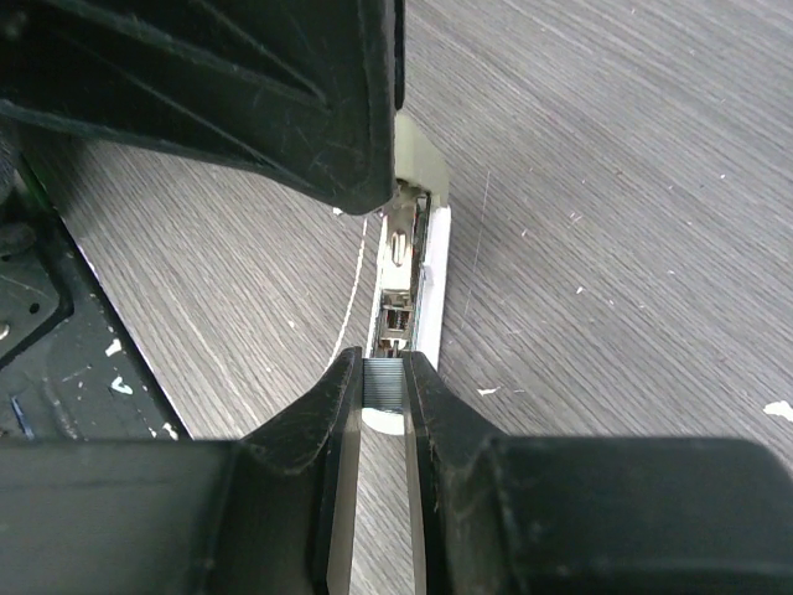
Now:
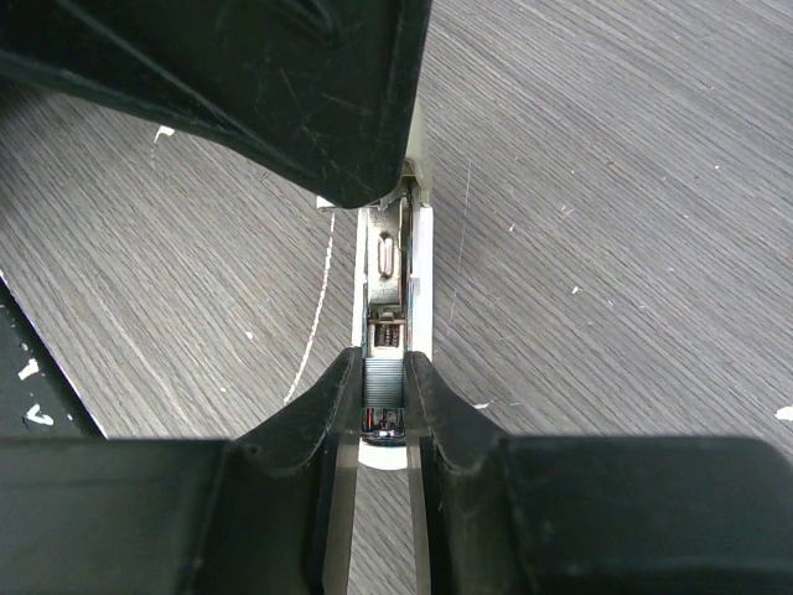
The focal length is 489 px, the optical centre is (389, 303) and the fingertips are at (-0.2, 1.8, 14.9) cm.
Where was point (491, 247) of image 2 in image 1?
[504, 249]
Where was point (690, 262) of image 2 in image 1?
[690, 265]
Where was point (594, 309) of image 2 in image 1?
[596, 307]
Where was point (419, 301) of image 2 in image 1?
[435, 297]
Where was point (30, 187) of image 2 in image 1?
[115, 196]
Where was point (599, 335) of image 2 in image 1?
[599, 331]
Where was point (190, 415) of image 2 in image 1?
[240, 390]
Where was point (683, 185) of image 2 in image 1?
[688, 193]
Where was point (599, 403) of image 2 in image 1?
[596, 392]
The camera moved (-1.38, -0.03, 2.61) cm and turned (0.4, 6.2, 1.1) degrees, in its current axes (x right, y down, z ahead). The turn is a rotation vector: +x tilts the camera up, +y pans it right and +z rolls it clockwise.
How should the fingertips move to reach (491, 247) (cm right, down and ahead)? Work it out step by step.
Match in image 1: (504, 249)
Lens distortion: small
Without the rotation = (504, 249) rotated by (-0.4, -6.2, -1.1) degrees = (448, 252)
Shift in x = 448 − 491 = -43 px
Pixels from centre = 448 − 389 = 59 px
Depth = (focal length × move right − pixels from centre × move ahead) / shift = (489 × (-1.38) − 59 × 2.61) / (-43) = (-674.82 − 153.99) / (-43) = -828.81 / (-43) = 19.3 cm
Right of the camera = (x − centre x) × depth / focal length = (491 − 389) × 19.3 / 489 = 4.0 cm
Down from the camera = (y − centre y) × depth / focal length = (247 − 303) × 19.3 / 489 = -2.2 cm
Offset = (right, down, depth) − fingertips = (4.0, -2.2, 19.3) − (-0.2, 1.8, 14.9) = (4.2, -4.0, 4.4) cm
Between the fingers? no
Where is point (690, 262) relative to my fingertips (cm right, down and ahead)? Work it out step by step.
Match in image 1: (690, 265)
Lens distortion: small
Without the rotation = (690, 265) rotated by (-0.4, -6.2, -1.1) degrees = (621, 266)
Shift in x = 621 − 690 = -69 px
Pixels from centre = 621 − 389 = 232 px
Depth = (focal length × move right − pixels from centre × move ahead) / shift = (489 × (-1.38) − 232 × 2.61) / (-69) = (-674.82 − 605.52) / (-69) = -1280.34 / (-69) = 18.6 cm
Right of the camera ≈ 11.6 cm
Down from the camera ≈ -1.6 cm
Offset = (right, down, depth) − fingertips = (11.6, -1.6, 18.6) − (-0.2, 1.8, 14.9) = (11.8, -3.4, 3.7) cm
Between the fingers? no
